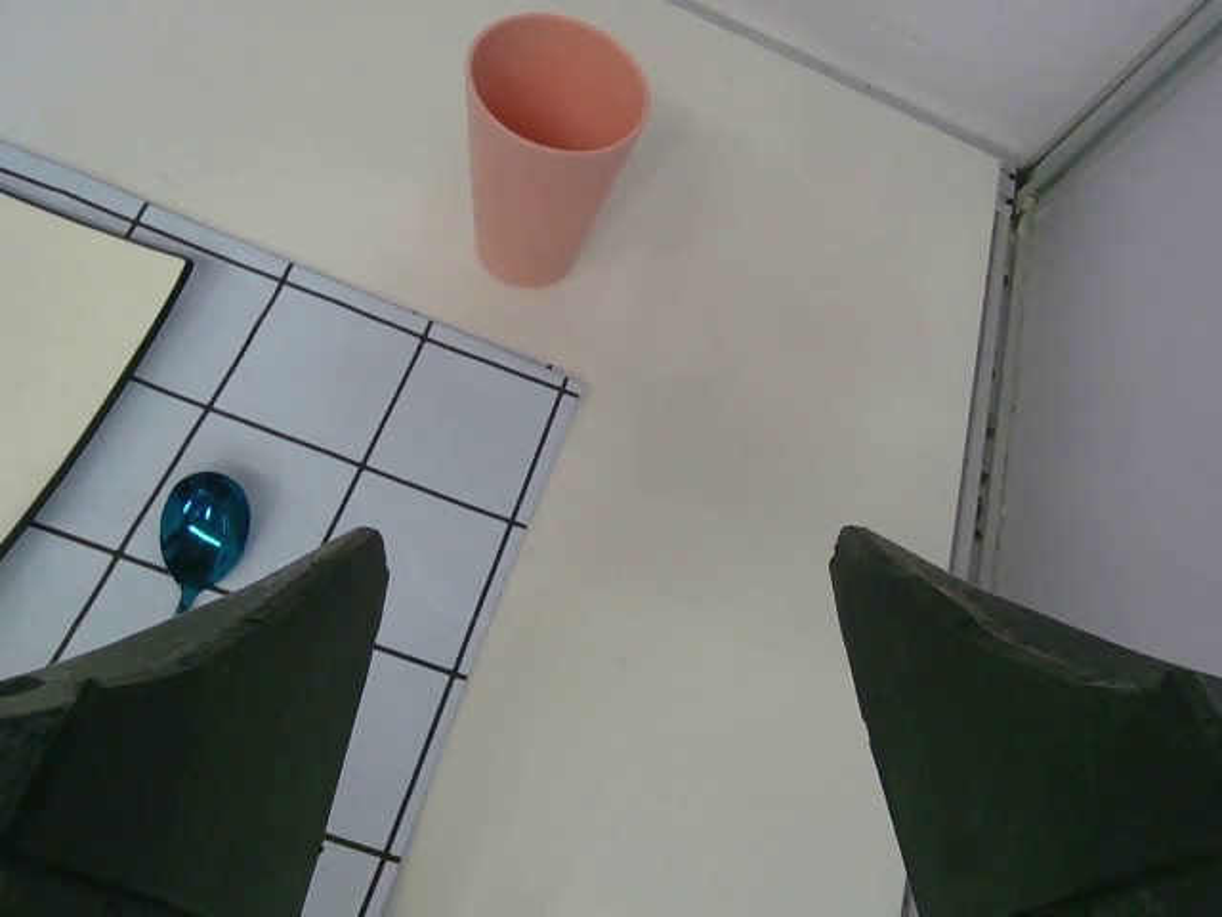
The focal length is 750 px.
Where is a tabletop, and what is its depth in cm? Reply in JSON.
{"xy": [766, 383], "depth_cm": 47.0}
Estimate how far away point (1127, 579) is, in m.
0.410
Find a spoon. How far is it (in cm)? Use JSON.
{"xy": [205, 530], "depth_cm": 33.5}
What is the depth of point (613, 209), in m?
0.490
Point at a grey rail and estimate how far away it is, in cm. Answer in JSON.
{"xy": [993, 383], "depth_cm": 54.2}
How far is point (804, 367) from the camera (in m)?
0.482
